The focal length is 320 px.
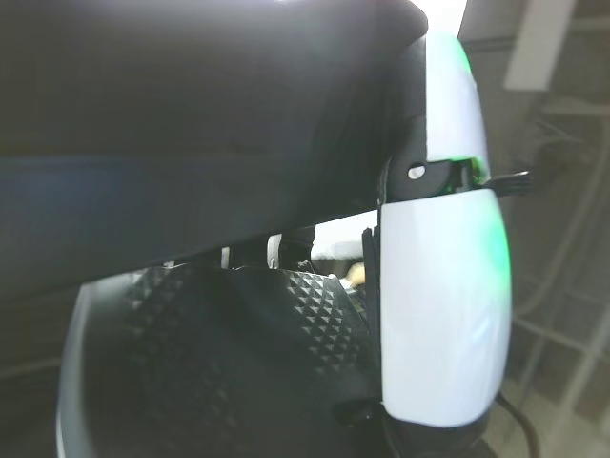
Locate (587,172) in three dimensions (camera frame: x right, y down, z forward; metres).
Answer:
(1.656, -0.484, 1.873)

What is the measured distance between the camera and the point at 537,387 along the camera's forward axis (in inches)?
88.57

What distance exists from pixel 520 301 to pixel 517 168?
93.6 centimetres

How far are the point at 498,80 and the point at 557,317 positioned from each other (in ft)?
5.223

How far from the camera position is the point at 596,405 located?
1.947m

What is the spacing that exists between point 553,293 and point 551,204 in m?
0.604

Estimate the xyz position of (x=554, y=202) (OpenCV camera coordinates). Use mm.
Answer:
(1546, -317, 2013)

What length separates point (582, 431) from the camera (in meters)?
2.019

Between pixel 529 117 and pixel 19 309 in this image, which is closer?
pixel 19 309

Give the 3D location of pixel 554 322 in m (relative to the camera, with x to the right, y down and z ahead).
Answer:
(1.651, 0.483, 2.146)

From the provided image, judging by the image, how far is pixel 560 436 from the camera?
2110 millimetres

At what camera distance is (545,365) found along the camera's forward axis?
86.82 inches

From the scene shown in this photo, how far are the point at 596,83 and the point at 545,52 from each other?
12.86 inches

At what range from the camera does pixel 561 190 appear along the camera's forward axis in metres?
1.970

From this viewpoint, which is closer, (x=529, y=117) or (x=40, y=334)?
(x=40, y=334)

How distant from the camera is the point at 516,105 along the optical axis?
184.9 cm

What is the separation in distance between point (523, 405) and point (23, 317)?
2.944m

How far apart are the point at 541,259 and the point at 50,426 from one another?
2.566 m

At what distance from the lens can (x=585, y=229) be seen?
195.2cm

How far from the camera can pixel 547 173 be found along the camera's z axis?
1.977 metres
